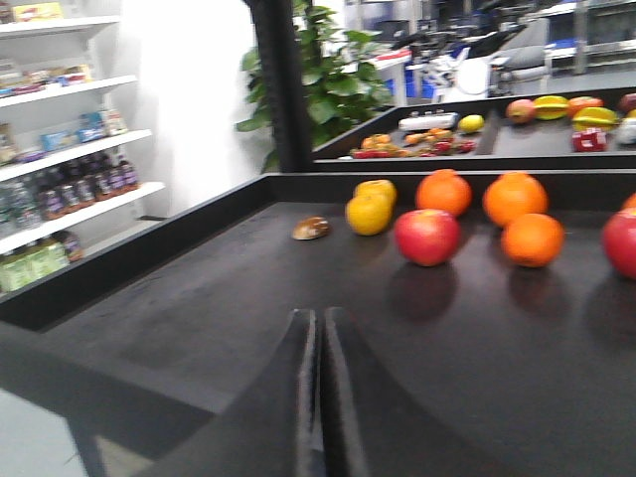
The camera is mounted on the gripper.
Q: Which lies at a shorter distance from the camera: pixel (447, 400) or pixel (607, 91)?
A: pixel (447, 400)
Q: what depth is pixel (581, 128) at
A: 1.31 m
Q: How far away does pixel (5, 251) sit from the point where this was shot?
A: 2.19 m
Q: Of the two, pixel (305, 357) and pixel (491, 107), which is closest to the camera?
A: pixel (305, 357)
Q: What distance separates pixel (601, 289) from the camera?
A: 0.63 m
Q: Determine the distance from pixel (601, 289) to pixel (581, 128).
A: 0.83 m
